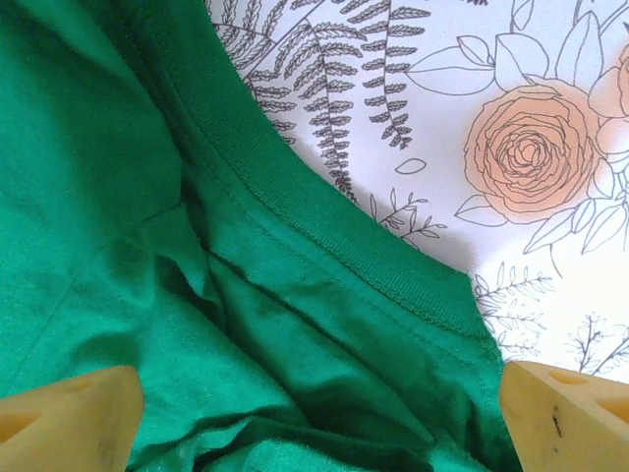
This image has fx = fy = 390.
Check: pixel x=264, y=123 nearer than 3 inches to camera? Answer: no
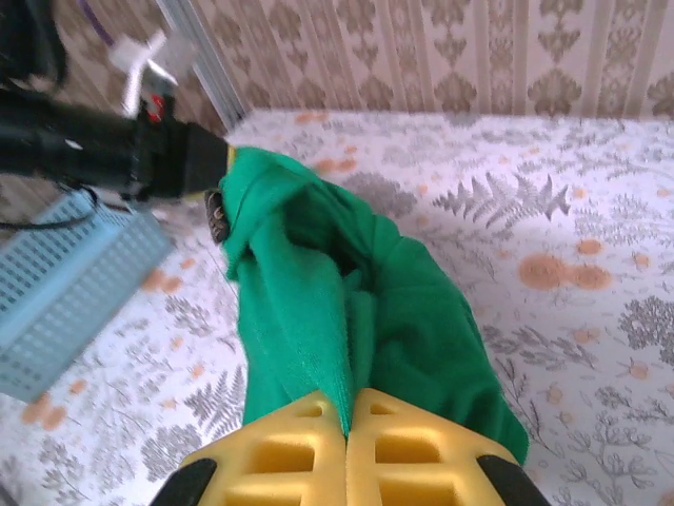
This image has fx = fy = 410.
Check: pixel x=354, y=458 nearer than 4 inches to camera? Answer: yes
